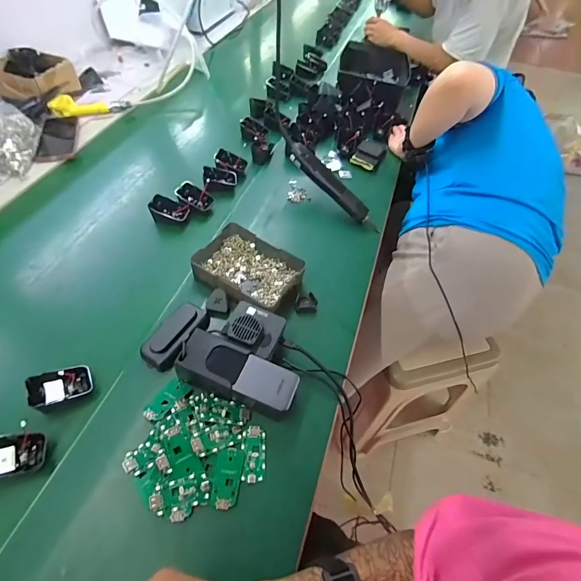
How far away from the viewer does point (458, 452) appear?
3.761ft

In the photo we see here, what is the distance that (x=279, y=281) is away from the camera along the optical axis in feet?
1.892

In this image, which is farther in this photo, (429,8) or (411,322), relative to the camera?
(429,8)

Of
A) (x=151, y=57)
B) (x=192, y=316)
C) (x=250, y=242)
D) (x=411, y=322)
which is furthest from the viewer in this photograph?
(x=151, y=57)

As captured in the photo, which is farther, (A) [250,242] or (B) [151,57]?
(B) [151,57]

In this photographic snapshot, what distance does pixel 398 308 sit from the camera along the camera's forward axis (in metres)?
0.696

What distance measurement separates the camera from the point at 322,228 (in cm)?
72.5

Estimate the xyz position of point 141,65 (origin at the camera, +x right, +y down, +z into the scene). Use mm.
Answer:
(-457, -689, 1061)

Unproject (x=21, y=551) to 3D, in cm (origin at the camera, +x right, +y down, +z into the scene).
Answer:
(-30.5, 29.7, 39.3)

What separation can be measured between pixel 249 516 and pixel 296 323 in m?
0.270

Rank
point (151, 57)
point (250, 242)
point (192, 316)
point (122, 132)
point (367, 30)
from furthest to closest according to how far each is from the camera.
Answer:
point (367, 30) > point (151, 57) > point (122, 132) > point (250, 242) > point (192, 316)

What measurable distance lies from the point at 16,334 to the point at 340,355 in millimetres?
740

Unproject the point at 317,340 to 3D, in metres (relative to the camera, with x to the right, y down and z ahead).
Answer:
(0.043, 0.080, 0.552)

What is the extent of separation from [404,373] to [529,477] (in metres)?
0.719

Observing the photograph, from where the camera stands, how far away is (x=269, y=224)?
71.1 cm

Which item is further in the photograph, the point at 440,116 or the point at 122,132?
the point at 122,132

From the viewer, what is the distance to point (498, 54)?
4.041 feet

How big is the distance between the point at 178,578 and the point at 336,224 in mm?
600

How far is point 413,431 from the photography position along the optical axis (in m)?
1.167

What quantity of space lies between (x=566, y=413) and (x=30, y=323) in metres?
1.669

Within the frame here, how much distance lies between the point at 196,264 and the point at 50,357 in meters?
0.564

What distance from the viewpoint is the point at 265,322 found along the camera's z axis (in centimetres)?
50.0

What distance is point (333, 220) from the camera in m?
0.713
